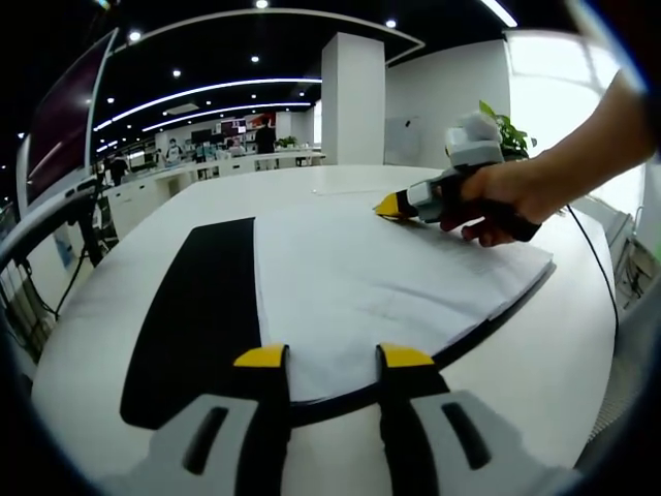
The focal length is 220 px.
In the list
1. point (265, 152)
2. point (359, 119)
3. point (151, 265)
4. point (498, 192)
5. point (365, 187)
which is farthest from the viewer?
point (265, 152)

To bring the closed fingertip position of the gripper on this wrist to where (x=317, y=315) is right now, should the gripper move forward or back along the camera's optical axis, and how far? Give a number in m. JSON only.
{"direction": "forward", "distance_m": 0.032}

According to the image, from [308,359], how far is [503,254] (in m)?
0.241

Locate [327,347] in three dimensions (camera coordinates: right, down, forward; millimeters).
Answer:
(-3, 61, 123)

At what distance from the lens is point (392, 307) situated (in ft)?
0.493

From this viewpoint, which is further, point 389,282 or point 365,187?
point 365,187

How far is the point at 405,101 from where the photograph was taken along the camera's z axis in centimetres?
292.4

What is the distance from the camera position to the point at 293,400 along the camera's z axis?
91 mm

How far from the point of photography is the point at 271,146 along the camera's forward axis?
156.62 inches

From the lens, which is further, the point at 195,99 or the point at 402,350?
the point at 195,99

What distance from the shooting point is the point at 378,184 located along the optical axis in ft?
1.974

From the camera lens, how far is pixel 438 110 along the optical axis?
238.6cm

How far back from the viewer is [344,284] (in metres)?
0.179

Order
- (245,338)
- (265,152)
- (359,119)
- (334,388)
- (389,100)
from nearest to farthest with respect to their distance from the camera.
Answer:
(334,388) < (245,338) < (359,119) < (389,100) < (265,152)

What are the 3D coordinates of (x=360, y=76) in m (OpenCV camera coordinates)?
(0.375, -2.276, 2.230)

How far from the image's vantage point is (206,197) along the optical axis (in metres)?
0.517

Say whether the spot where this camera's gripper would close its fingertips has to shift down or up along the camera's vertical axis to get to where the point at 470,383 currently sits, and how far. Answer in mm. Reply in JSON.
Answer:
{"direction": "down", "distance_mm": 23}

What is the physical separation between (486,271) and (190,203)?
0.625 meters

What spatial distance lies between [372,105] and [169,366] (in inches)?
125.45

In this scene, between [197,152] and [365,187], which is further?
[197,152]

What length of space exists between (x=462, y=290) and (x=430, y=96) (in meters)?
3.509

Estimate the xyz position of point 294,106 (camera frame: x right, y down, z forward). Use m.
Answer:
(-1.178, -4.360, 5.663)

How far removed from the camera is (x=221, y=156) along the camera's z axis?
2756mm

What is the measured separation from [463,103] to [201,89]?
5056 mm

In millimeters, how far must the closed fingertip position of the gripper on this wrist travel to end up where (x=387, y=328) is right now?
38

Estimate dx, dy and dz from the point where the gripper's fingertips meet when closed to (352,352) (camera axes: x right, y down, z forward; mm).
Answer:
(8, 4, 3)

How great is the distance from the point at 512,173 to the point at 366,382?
0.695ft
